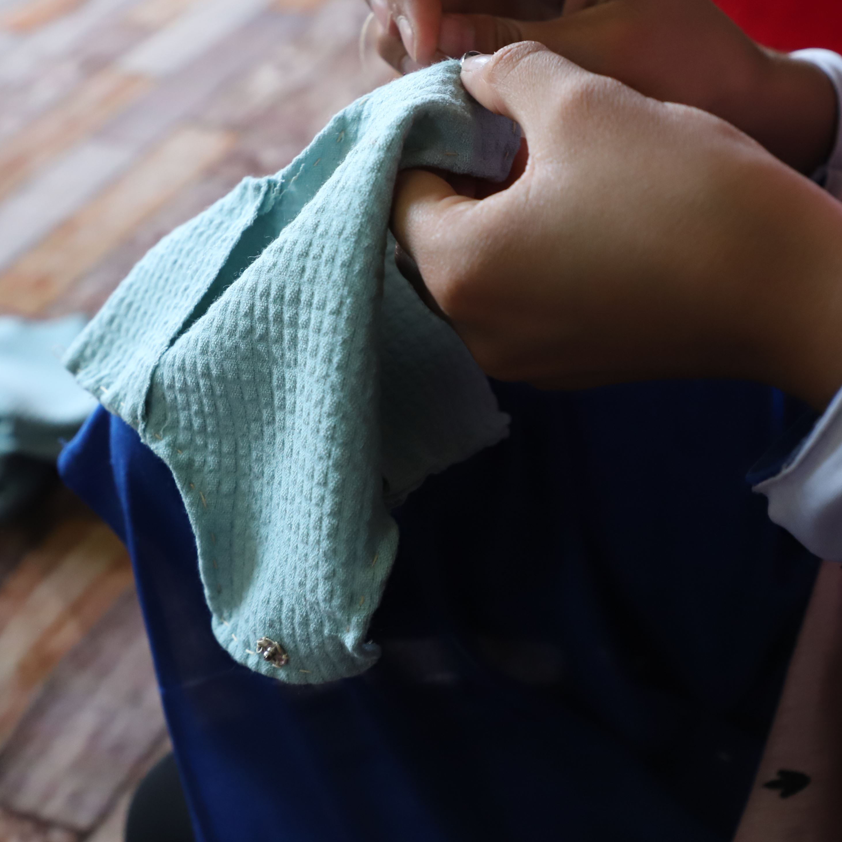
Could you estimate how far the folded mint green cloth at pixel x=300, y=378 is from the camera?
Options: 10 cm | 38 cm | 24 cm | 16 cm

38 cm

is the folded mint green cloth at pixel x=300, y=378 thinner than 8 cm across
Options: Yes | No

No

